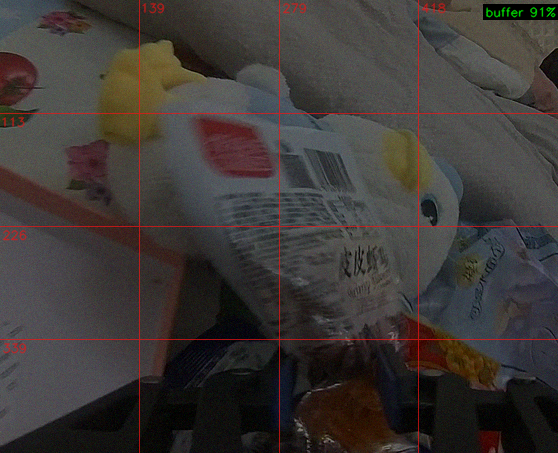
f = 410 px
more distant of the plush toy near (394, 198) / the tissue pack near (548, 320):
The tissue pack
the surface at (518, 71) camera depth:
73.6 centimetres
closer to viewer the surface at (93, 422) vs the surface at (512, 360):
The surface at (93, 422)
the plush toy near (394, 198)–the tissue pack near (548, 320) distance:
19.3 centimetres
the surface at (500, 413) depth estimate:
8.0 centimetres
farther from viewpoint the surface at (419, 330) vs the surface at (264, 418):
The surface at (419, 330)
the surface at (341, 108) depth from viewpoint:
33.3 centimetres
